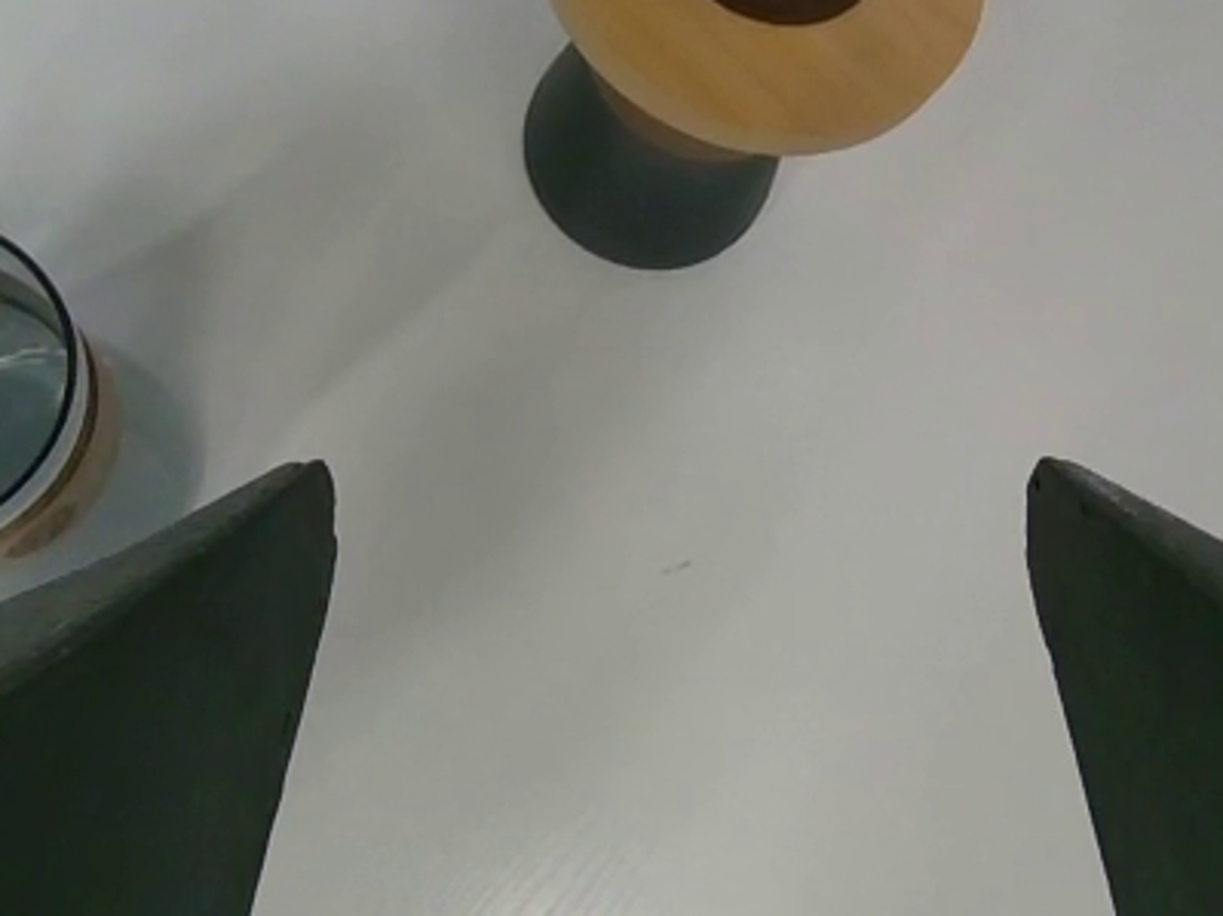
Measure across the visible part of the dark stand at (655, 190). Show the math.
Actual size ≈ 8.1 cm
Edge pixels: (529, 121), (736, 235)
Size in the image = √((736 - 529)² + (235 - 121)²) = 236 px
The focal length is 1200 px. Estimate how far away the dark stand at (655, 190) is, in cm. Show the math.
Distance from the camera = focal length · actual size / size in the image = 1200 · 8.1 / 236 = 41.2 cm
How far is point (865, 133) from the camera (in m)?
0.297
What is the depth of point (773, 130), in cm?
28.8
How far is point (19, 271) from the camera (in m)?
0.253
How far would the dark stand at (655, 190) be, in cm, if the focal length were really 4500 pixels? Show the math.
Distance from the camera = focal length · actual size / size in the image = 4500 · 8.1 / 236 = 154.4 cm
